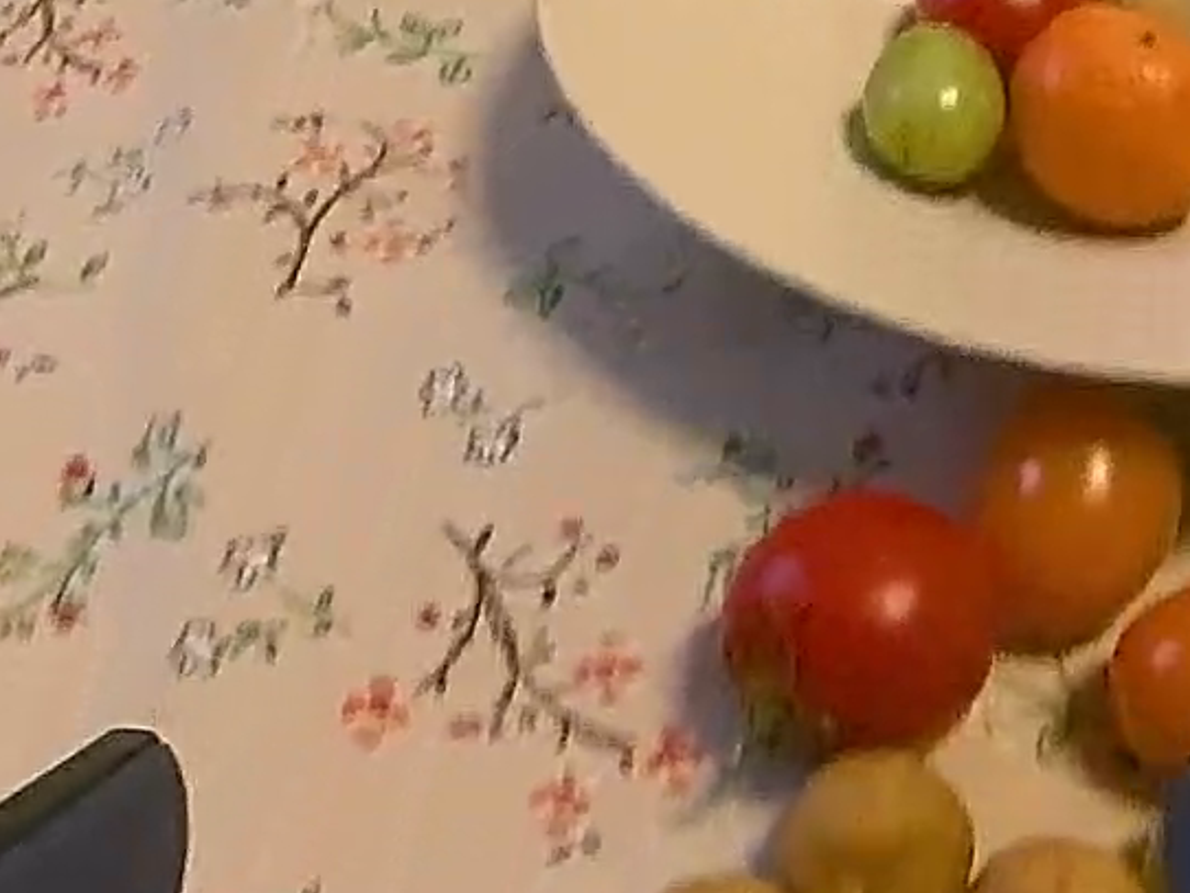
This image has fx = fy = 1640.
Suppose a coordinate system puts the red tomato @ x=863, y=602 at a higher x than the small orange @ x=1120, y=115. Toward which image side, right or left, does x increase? Left
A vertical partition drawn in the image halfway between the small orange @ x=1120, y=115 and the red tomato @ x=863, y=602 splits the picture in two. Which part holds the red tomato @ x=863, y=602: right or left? Left
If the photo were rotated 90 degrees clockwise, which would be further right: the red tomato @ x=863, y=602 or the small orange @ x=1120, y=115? The small orange
